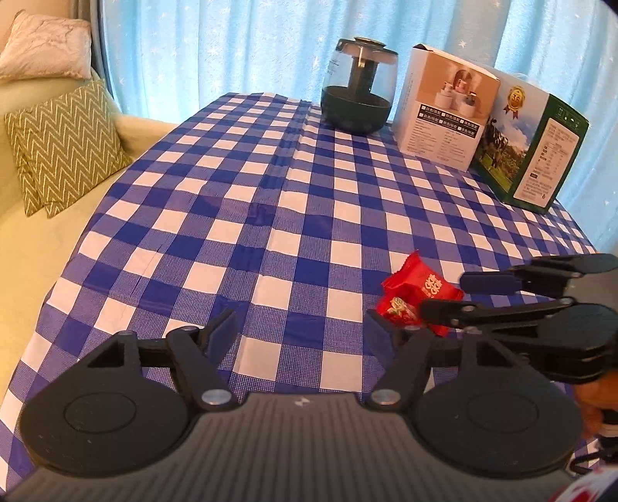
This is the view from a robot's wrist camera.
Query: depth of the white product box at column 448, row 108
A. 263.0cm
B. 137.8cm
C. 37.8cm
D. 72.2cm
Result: C
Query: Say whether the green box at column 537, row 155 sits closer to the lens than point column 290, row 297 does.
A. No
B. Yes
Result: A
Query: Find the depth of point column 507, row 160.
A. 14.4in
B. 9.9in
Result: A
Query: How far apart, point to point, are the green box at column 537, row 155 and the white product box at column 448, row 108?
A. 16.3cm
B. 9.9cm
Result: A
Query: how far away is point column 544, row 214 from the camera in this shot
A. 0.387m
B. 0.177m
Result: A
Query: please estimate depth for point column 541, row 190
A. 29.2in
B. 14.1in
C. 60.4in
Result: B
